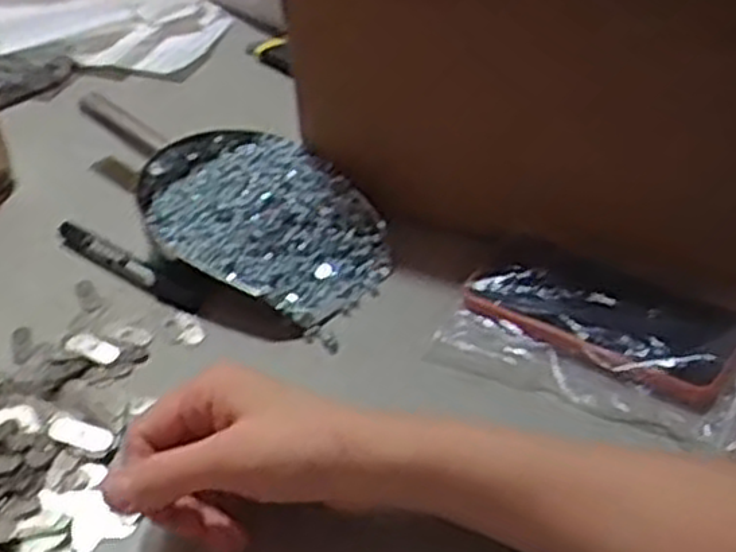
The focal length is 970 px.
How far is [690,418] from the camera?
1.669 ft

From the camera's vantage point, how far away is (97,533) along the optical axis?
0.477 meters

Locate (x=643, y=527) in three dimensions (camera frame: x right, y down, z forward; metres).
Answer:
(0.120, 0.109, 0.422)

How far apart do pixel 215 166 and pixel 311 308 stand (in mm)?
135

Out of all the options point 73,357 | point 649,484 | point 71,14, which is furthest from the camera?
point 71,14

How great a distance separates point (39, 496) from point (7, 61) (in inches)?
18.64

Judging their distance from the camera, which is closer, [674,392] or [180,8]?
[674,392]

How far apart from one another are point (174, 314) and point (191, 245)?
0.147 feet

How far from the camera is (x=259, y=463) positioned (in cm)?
42.6

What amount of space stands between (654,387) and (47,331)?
1.220 ft

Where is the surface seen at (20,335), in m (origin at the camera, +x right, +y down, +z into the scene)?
(-0.217, 0.037, 0.609)

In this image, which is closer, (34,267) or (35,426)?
(35,426)

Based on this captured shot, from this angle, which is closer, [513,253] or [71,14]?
[513,253]

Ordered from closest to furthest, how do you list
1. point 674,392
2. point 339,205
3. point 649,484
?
point 649,484, point 674,392, point 339,205

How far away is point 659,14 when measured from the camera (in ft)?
1.656

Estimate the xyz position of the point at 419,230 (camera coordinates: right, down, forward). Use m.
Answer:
(0.034, -0.030, 0.644)

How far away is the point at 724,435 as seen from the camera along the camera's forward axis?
484 mm

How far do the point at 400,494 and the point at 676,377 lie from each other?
17.3 cm

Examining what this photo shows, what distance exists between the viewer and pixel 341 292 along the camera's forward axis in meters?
0.611

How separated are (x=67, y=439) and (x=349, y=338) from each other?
0.565 ft

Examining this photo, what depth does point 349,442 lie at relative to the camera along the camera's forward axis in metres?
0.432

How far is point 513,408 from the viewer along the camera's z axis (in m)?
0.540

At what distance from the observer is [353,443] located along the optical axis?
0.432 meters
